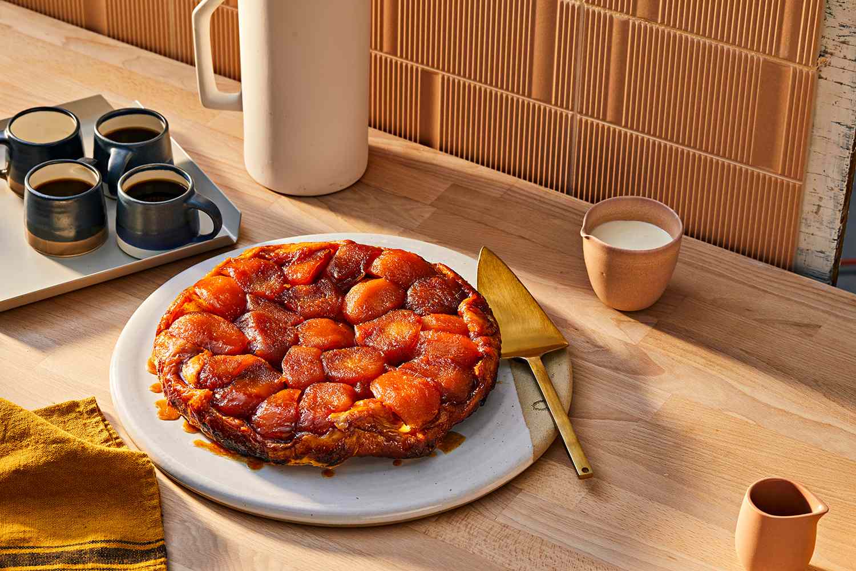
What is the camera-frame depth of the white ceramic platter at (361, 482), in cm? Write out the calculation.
Opposite edges: (108, 390), (538, 390)
Actual size parallel to the image plane ≈ 33.3 cm
Size in pixels = 538 − 108 = 430 px
Focal length ≈ 2170 px
Depth = focal length × actual size / size in pixels = 2170 × 33.3 / 430 = 168.0 cm
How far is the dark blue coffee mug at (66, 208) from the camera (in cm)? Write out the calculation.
Opposite edges: (66, 159), (66, 257)
Actual size parallel to the image plane ≈ 8.4 cm
Size in pixels = 257 − 159 = 98 px
Depth = focal length × actual size / size in pixels = 2170 × 8.4 / 98 = 186.0 cm
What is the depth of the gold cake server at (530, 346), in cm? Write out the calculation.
Opposite edges: (483, 247), (589, 477)
Actual size parallel to the image plane ≈ 20.9 cm
Size in pixels = √((589 − 483)² + (477 − 247)²) = 253 px
Depth = focal length × actual size / size in pixels = 2170 × 20.9 / 253 = 179.3 cm
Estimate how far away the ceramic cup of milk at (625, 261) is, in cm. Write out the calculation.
Opposite edges: (631, 196), (631, 311)
Actual size parallel to the image plane ≈ 9.7 cm
Size in pixels = 311 − 196 = 115 px
Depth = focal length × actual size / size in pixels = 2170 × 9.7 / 115 = 183.0 cm
